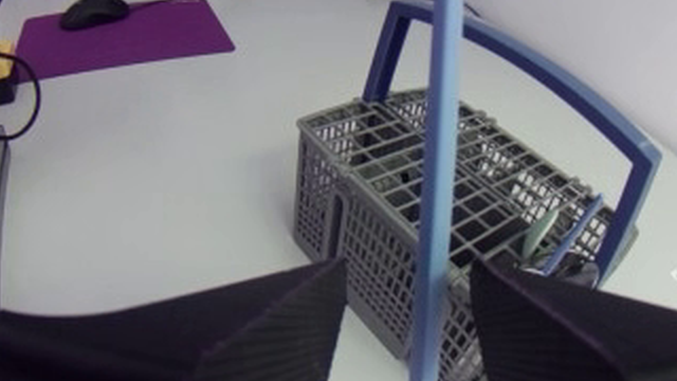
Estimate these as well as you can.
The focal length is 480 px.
Operator: Along the optical axis, what's the offset from the spot at pixel column 413, row 242 to the spot at pixel column 470, row 130? I need it in inches. Digits only.
Robot: 3.8
Operator: The spot at pixel column 354, row 85 or the spot at pixel column 231, row 212: which one is farther away from the camera?
Robot: spot at pixel column 354, row 85
Operator: How far is the spot at pixel column 354, row 85 located from the spot at pixel column 335, row 225? I need it in inches. Digits only.
Robot: 13.5
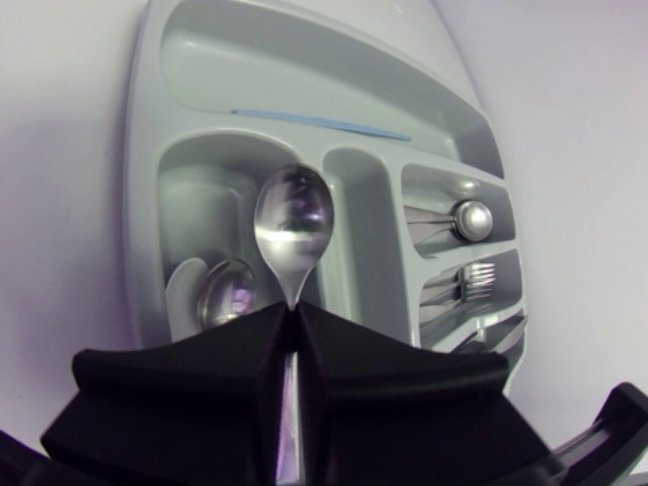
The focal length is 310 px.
Operator: Along the optical axis, what's the offset from the spoon @ column 296, row 215 to the organizer @ column 280, row 68? I need it in inches. Digits only.
Robot: 2.6
Operator: The spot at pixel column 112, row 114 or the spot at pixel column 434, row 317: which one is farther away from the camera?
Robot: spot at pixel column 434, row 317
Operator: How far is the organizer @ column 280, row 68 located from the spot at pixel column 230, row 220? I need it in inches. Digits only.
Robot: 4.2
